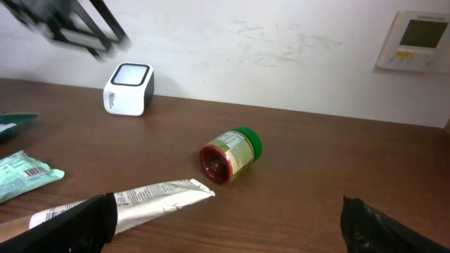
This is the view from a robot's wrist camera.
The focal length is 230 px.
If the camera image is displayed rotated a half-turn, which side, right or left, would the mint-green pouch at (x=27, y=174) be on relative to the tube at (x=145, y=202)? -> Right
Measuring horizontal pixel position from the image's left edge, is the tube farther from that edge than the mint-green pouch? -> Yes
